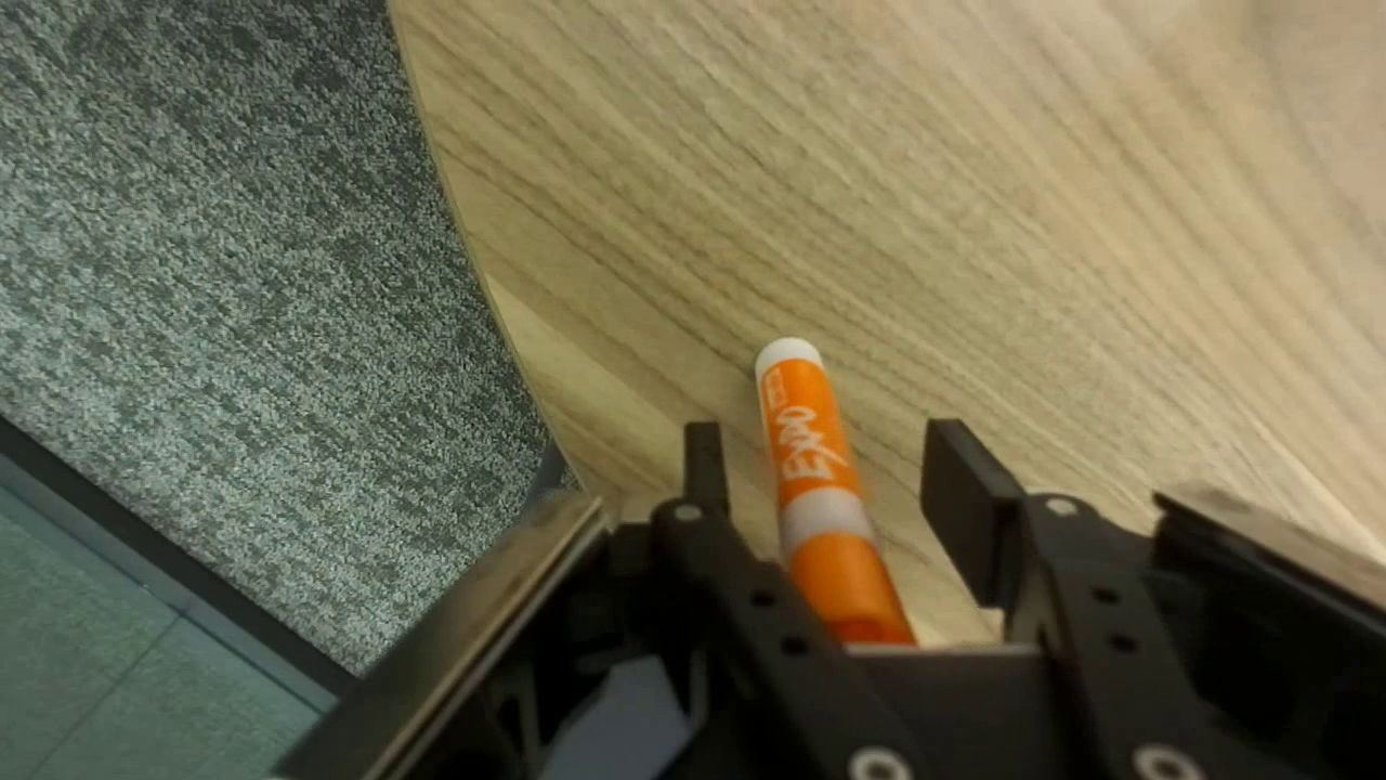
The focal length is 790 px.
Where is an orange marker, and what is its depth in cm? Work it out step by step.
Position in the image: (807, 432)
Opposite edges: (778, 515), (860, 488)
Size in pixels = sqrt((860 - 778)^2 + (515 - 488)^2) = 86 px
Real size: about 1.7 cm
Distance from the camera = focal length * real size / size in pixels = 790 * 1.7 / 86 = 15.6 cm
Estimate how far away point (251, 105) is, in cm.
90.1
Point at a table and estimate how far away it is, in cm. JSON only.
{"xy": [975, 270], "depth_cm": 19.8}
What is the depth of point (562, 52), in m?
0.19
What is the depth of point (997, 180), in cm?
19.1
